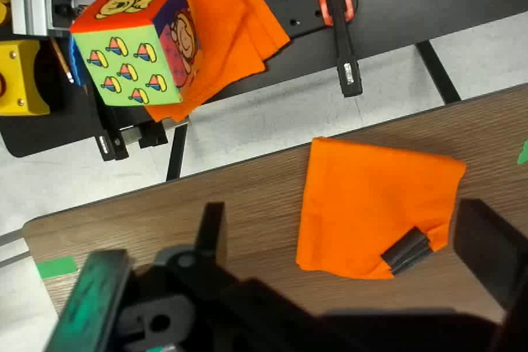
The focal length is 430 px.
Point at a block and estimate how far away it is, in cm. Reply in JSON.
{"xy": [134, 32], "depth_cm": 33.3}
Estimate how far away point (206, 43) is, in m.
0.432
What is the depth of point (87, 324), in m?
0.090
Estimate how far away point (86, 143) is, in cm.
128.9
